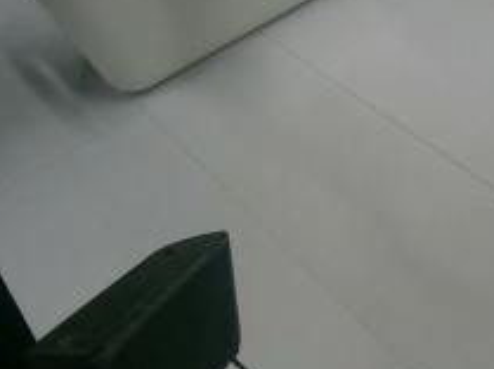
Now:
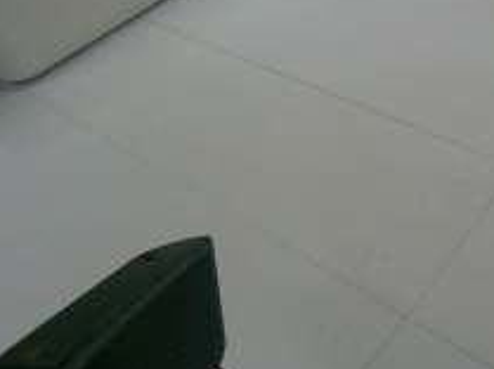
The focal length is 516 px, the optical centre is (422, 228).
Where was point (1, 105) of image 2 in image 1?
[110, 115]
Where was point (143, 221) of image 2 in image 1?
[246, 292]
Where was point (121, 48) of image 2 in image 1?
[236, 67]
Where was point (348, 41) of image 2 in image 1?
[485, 100]
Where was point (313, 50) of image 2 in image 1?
[444, 106]
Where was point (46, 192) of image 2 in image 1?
[148, 233]
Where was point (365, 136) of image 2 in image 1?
out of view
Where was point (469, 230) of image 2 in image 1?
out of view
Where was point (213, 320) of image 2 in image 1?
on the gripper
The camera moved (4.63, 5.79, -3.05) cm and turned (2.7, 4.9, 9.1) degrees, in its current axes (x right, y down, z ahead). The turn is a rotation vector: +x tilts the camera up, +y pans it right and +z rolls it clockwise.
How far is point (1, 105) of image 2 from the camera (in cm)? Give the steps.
Match in image 1: (110, 115)
Lens distortion: too large to triangulate
Depth ~ 32.9 cm
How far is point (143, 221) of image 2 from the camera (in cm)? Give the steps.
Match in image 1: (246, 292)
Lens distortion: small
Without the rotation = (246, 292) rotated by (-2.7, -4.9, -9.1) degrees = (209, 351)
Parallax in y = 351 - 221 = 130 px
Pixels from centre = 351 - 228 = 123 px
Depth = (focal length * move down - pixels from centre * move ahead) / parallax = (516 * 5.79 - 123 * (-3.05)) / 130 = (2987.64 - (-375.15)) / 130 = 3362.79 / 130 = 25.9 cm
